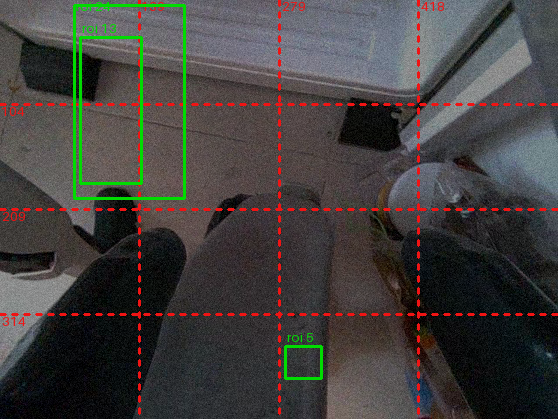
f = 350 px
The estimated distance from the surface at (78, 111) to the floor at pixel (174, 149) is 173 mm.
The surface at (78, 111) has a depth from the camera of 571 mm.
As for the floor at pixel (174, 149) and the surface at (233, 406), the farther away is the floor at pixel (174, 149).
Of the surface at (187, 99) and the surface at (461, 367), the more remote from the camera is the surface at (187, 99).
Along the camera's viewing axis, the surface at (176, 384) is 78 mm out.
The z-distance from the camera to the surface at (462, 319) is 73 mm.
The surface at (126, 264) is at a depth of 75 mm.
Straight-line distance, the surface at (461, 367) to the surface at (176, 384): 62 mm.
